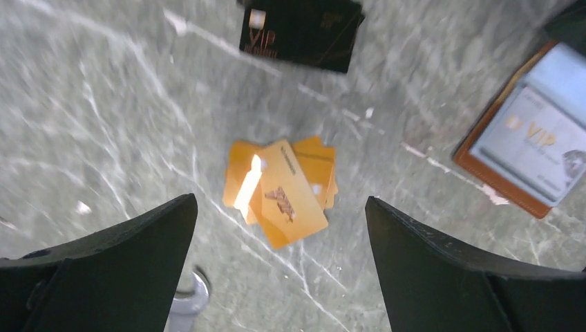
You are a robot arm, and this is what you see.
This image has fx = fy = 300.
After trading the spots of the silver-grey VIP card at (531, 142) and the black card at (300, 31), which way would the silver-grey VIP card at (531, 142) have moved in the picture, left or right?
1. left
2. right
1
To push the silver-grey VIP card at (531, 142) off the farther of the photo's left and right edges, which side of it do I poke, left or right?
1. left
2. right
2
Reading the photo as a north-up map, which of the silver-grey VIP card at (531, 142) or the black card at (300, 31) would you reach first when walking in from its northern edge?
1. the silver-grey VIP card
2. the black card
2
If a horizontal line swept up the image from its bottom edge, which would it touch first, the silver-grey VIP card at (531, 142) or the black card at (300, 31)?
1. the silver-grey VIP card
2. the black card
1
